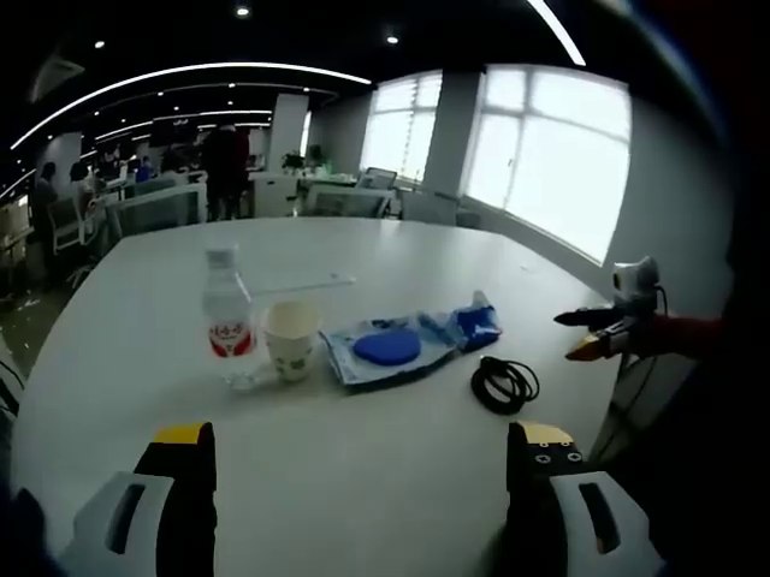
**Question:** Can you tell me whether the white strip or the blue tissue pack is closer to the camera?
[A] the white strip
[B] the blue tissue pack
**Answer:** B

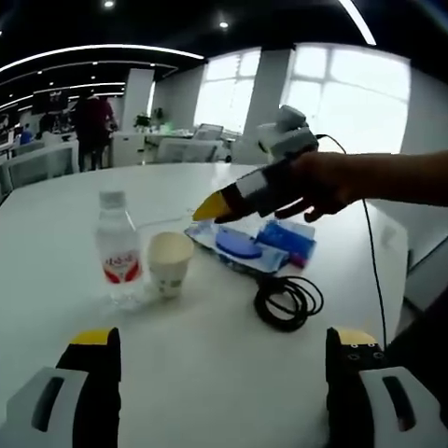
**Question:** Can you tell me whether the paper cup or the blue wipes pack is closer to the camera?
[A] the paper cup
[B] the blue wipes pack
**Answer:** A

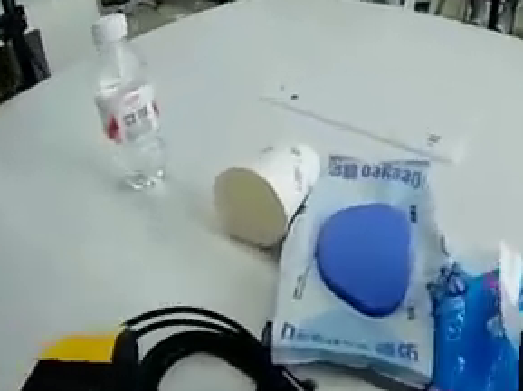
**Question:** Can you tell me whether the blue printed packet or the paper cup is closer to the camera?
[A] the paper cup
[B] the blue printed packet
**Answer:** B

